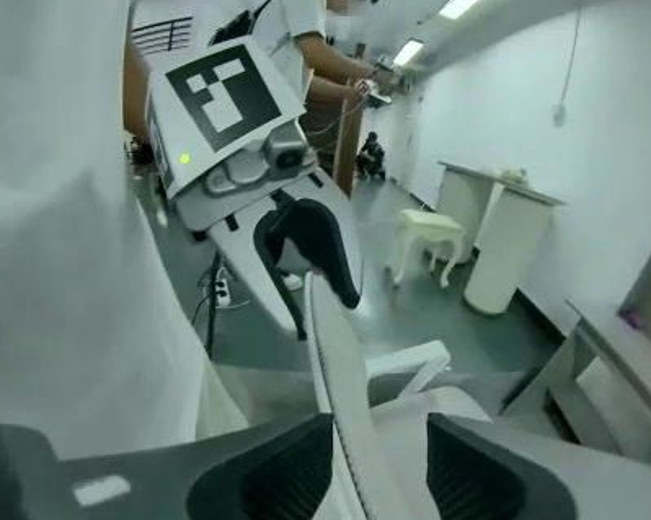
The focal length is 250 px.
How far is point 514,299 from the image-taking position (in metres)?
1.381

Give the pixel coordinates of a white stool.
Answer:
(428,238)

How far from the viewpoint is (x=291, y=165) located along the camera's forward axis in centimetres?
17.5

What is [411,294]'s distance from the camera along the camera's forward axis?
1.419 meters

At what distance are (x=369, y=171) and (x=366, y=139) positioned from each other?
88.4 cm

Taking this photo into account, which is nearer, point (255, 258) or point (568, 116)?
point (255, 258)

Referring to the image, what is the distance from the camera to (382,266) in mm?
1736

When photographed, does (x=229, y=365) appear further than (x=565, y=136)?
No

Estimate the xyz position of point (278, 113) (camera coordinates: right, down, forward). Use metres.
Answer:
(-0.035, -0.100, 0.162)

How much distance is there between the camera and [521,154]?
1444 millimetres

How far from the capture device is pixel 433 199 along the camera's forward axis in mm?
3149

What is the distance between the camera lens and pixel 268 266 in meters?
0.174

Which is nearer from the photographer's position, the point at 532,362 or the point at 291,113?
the point at 291,113

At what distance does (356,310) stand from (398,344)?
0.994 feet

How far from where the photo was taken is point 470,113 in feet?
7.348

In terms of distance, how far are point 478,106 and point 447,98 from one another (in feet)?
3.255

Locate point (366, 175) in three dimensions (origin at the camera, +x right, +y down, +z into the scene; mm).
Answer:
(914, -2031, 5738)

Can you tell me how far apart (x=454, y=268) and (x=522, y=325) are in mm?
726
